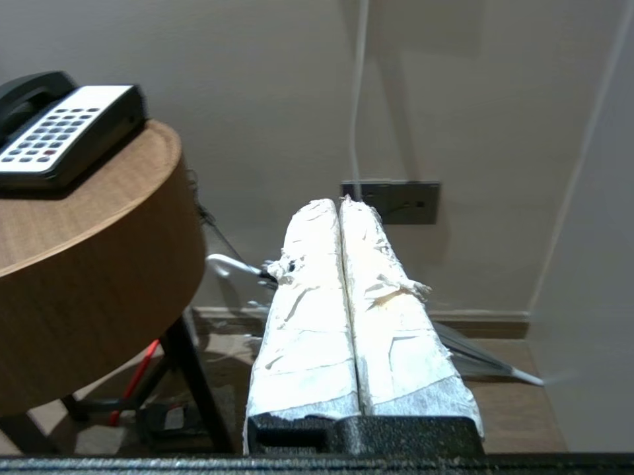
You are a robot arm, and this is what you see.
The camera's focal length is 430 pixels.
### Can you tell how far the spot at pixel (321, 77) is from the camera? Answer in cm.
67.2 cm

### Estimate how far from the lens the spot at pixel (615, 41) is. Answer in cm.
61.1 cm

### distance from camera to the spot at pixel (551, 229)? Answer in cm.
80.6 cm

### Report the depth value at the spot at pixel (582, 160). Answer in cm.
71.0 cm

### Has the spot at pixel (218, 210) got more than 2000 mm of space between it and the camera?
No

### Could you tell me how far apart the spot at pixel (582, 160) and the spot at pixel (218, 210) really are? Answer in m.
0.647 m

